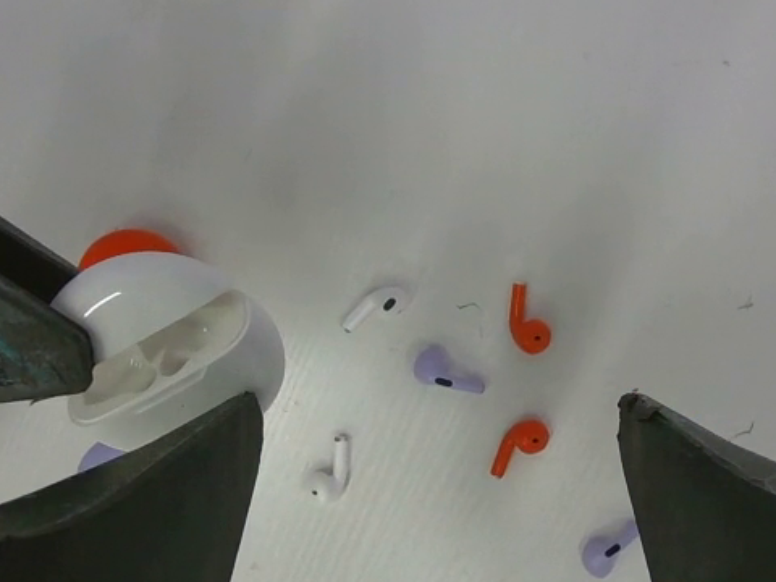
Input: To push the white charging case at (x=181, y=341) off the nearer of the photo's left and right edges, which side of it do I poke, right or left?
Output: Right.
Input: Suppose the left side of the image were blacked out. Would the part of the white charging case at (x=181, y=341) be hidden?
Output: Yes.
